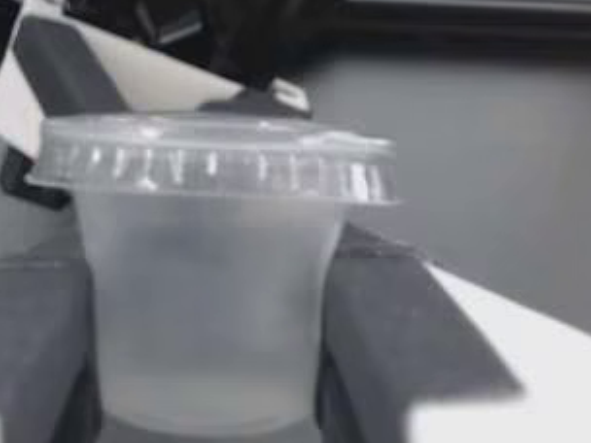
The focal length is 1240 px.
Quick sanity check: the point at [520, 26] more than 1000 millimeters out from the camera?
No.
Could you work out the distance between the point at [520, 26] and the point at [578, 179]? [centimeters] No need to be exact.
Somewhere around 13 centimeters.
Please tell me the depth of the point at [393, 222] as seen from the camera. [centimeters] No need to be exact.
The depth is 47 centimeters.
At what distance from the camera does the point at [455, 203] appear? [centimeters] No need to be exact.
It's 49 centimeters away.
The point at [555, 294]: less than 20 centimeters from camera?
No.
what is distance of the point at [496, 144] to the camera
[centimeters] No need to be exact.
Depth: 53 centimeters.
